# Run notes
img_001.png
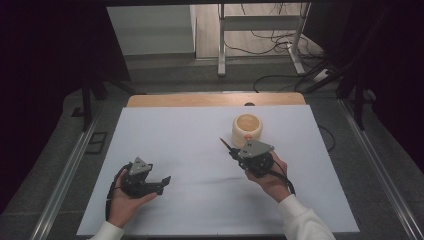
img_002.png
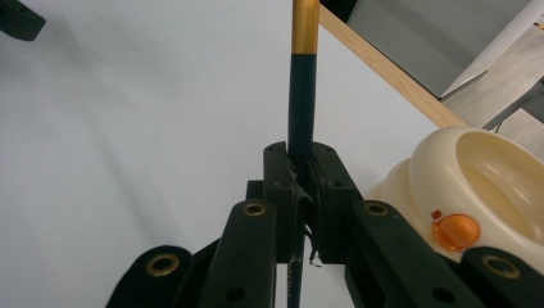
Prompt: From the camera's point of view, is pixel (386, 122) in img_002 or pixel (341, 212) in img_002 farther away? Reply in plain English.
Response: Pixel (386, 122) in img_002, it's more distant.

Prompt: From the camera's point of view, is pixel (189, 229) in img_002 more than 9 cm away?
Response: yes

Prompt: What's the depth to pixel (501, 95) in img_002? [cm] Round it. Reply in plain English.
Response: Somewhere near 193 cm.

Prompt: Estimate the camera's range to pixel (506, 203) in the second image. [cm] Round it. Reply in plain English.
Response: 20 cm.

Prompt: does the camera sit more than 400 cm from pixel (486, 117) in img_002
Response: no

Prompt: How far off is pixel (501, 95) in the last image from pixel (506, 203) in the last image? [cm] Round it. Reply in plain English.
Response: Around 230 cm, point to point.

